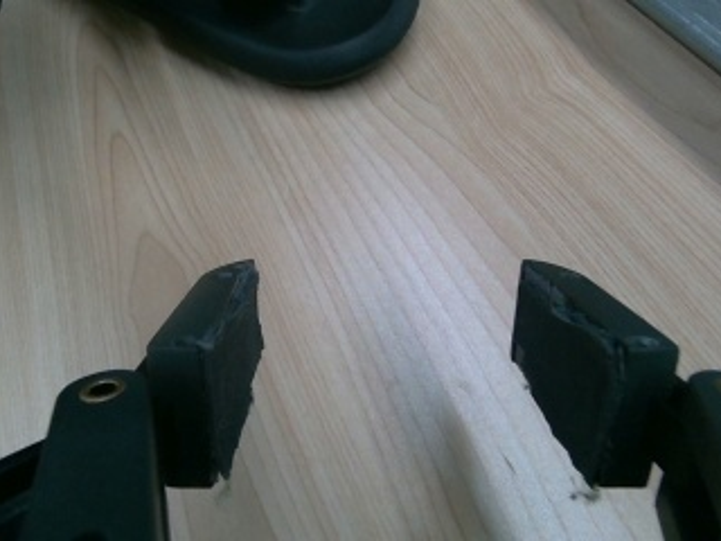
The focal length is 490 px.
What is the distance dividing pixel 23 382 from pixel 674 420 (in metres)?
0.185

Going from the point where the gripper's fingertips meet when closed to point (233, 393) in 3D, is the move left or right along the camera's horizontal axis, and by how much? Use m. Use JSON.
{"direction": "left", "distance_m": 0.026}

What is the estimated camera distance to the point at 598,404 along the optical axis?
0.074 meters

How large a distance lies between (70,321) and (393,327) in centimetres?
11.5

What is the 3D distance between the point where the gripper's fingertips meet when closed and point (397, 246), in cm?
6.8

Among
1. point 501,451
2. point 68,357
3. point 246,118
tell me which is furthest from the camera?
point 246,118

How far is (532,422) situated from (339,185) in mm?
109

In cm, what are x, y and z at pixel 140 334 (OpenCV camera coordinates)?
(-7.7, 2.2, 16.8)

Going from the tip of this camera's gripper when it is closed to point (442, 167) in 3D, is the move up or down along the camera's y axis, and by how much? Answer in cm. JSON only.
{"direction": "up", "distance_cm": 4.7}

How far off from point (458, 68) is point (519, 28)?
39 mm

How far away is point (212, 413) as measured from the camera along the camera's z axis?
7.0 centimetres

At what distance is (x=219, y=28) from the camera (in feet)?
0.725

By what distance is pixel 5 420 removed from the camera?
157 millimetres

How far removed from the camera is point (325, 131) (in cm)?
20.7

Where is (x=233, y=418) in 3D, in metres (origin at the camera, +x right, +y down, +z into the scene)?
(-0.020, 0.024, 0.078)

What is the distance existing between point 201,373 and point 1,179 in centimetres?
20.0

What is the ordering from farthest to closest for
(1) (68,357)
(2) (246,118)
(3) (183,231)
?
(2) (246,118) → (3) (183,231) → (1) (68,357)

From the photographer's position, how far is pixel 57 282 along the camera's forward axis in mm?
180

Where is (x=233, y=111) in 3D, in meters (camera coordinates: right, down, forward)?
(-0.057, -0.071, 0.216)

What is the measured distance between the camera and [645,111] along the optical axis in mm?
201

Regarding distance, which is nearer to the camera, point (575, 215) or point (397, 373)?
point (397, 373)

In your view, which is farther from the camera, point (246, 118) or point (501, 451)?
point (246, 118)

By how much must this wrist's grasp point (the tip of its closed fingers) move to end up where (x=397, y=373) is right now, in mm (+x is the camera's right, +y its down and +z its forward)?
(6, 26, 44)

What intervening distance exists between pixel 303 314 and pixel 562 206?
0.337 ft

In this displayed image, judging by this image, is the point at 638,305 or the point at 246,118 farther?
the point at 246,118

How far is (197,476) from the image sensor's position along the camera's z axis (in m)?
0.072

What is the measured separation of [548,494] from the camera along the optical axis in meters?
0.138
